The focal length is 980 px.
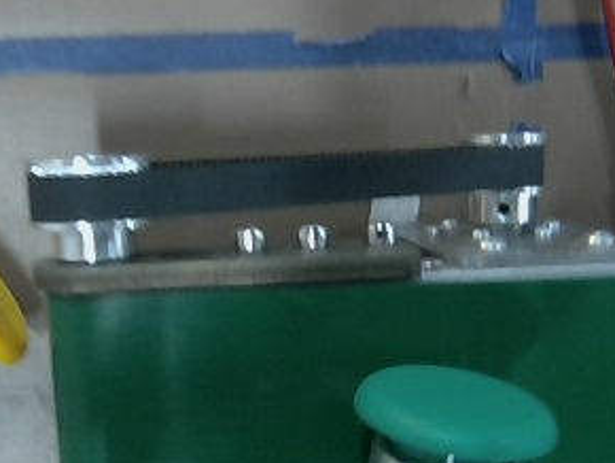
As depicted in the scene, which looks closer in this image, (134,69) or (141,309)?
(141,309)

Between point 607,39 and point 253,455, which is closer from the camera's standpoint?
point 253,455

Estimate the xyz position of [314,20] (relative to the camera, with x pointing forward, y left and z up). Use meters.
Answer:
(0.271, -0.002, 0.057)

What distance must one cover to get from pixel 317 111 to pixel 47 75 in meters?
0.073

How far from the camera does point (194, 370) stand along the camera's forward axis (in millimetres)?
205

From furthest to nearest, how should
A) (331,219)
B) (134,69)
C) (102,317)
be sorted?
(134,69) > (331,219) > (102,317)

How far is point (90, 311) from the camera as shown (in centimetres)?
20.1

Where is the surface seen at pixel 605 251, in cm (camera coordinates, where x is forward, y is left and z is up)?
(22.1, -6.5, -0.5)

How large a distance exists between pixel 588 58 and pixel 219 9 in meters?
0.103

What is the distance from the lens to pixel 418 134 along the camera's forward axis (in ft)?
0.918

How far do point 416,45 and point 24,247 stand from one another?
121 millimetres

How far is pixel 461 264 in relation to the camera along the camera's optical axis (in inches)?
8.43

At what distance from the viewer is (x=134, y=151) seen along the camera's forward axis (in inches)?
10.55

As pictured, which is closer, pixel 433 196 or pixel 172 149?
pixel 433 196

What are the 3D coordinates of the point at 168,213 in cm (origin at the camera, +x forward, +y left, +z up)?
(20.5, 2.9, 0.4)

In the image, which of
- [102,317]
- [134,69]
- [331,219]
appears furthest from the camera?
[134,69]

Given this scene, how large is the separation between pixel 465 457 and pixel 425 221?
71mm

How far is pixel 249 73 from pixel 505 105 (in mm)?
72

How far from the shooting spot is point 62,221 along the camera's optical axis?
0.660ft

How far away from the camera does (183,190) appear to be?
0.206 m

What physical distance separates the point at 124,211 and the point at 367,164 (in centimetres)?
5.7

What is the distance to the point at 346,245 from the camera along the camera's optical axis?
0.217 metres

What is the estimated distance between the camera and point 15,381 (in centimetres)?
27.2
